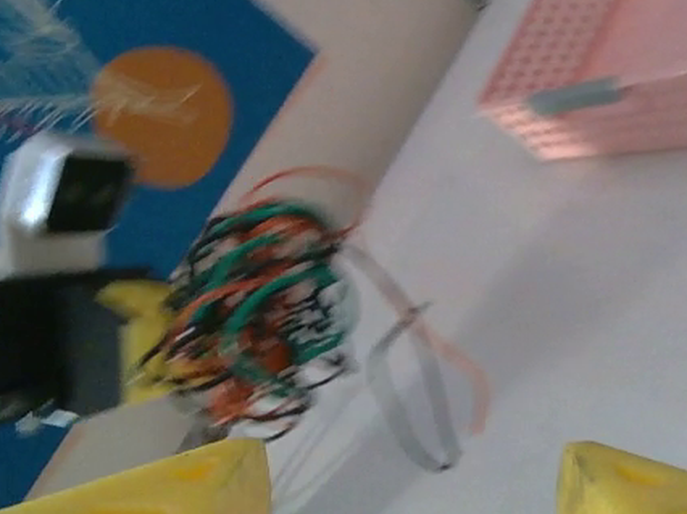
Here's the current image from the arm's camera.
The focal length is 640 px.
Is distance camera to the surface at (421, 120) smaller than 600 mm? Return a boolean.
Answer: false
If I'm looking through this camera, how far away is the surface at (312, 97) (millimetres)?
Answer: Looks like 832 mm.
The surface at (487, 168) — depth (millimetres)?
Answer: 591 mm, roughly.
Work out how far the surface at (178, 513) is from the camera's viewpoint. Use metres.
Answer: I'd say 0.072 m.
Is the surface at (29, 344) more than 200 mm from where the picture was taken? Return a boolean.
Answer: true
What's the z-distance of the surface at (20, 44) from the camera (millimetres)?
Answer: The depth is 693 mm.
